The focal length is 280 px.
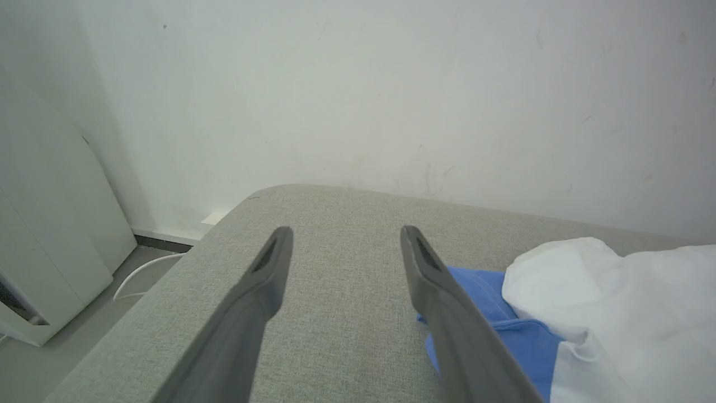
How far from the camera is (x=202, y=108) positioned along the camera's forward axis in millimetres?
566

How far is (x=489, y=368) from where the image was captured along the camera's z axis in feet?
0.18

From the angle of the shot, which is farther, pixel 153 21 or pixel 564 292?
pixel 153 21

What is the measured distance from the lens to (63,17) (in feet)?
1.68

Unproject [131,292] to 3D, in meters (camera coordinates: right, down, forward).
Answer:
(-0.589, 0.254, 0.710)

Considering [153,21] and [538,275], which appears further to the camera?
[153,21]

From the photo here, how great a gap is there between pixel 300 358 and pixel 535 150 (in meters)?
0.50

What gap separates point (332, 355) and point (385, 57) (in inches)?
17.17

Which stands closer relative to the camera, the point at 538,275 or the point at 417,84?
the point at 538,275

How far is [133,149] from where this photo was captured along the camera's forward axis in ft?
2.15

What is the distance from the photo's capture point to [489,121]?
0.47 metres

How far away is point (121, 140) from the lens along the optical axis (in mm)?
648

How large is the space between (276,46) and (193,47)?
165 mm

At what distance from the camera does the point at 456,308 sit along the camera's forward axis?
2.68 inches

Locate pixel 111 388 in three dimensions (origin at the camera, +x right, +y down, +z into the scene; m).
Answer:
(-0.172, 0.136, 0.184)

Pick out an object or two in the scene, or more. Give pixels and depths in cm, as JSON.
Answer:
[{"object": "white wall", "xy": [392, 84], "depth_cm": 47.5}, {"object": "pale panel", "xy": [50, 223], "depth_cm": 53.9}]

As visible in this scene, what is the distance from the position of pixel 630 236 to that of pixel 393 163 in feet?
1.23

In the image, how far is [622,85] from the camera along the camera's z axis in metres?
0.41
